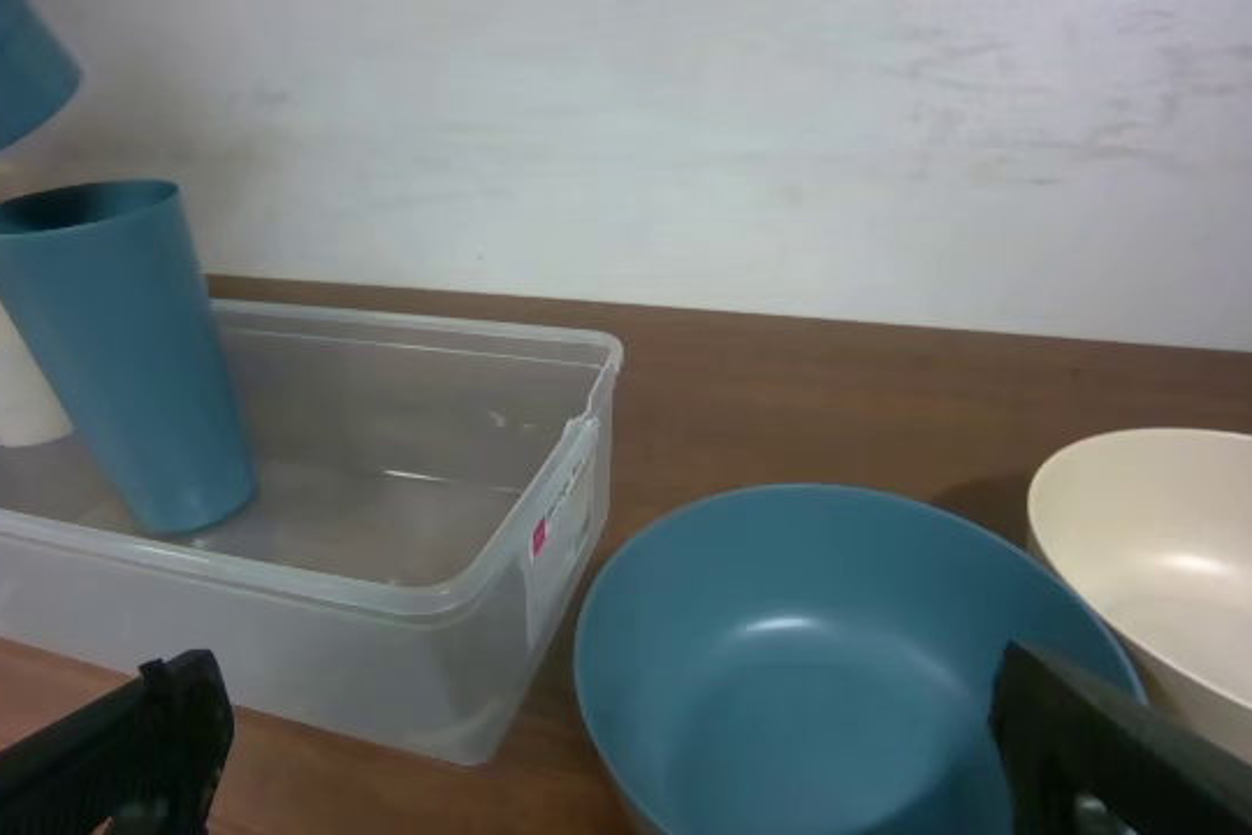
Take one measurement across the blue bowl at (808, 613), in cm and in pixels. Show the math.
Actual size ≈ 16.5 cm
Edges: (576, 659), (1127, 659)
Apparent size = 1127 - 576 = 551 px
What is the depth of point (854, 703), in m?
0.287
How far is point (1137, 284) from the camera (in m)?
0.525
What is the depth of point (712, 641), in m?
0.304
